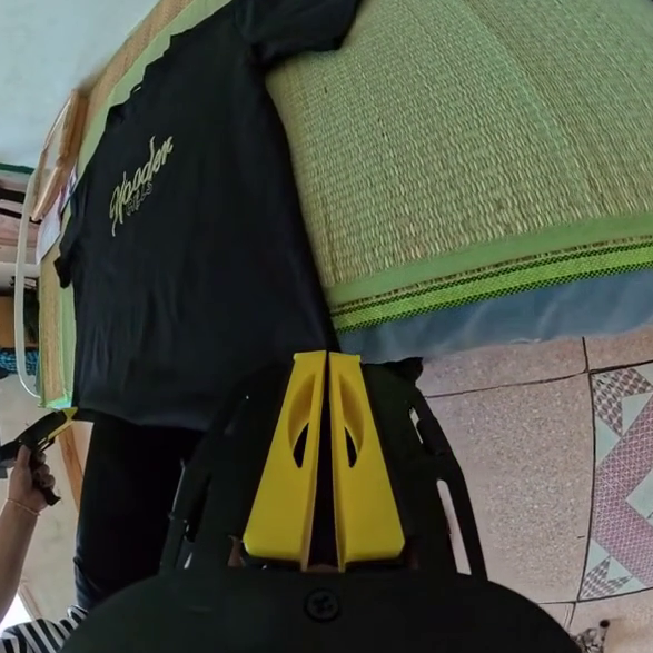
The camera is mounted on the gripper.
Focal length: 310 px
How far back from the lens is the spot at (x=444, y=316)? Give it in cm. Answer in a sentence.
The depth of the spot at (x=444, y=316) is 19.6 cm.

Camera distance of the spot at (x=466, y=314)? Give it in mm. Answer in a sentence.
From the lens, the spot at (x=466, y=314) is about 189 mm away.

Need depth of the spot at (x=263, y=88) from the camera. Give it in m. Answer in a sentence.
The spot at (x=263, y=88) sits 0.265 m from the camera.

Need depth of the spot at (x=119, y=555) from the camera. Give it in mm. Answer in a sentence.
The depth of the spot at (x=119, y=555) is 305 mm.

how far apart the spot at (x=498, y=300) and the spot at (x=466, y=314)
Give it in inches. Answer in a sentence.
Measured point to point, the spot at (x=498, y=300) and the spot at (x=466, y=314) are 0.9 in apart.

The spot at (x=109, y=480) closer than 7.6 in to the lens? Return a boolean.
false

